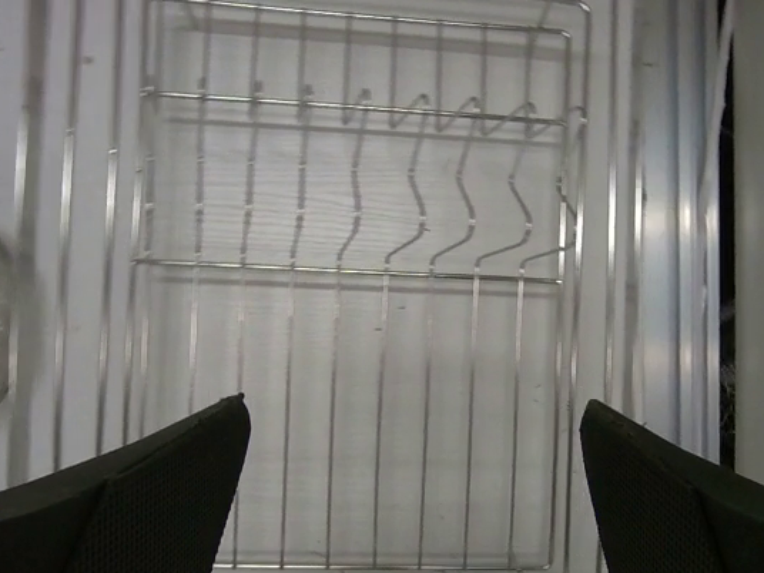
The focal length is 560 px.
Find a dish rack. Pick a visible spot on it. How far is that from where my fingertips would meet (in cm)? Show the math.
Where the fingertips would meet: at (412, 412), depth: about 14.9 cm
Dish rack: at (324, 213), depth: about 38.5 cm
Ahead = object depth - fingertip depth = 38.5 - 14.9 = 23.6 cm
Right of the fingertips: about -7.1 cm
Down from the fingertips: about -11.1 cm
Straight-line distance = sqrt(ahead^2 + right^2 + down^2) = sqrt(23.6^2 + (-7.1)^2 + (-11.1)^2) = 27.0 cm
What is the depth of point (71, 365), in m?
0.37
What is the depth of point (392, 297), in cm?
38.9
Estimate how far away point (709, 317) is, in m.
0.43
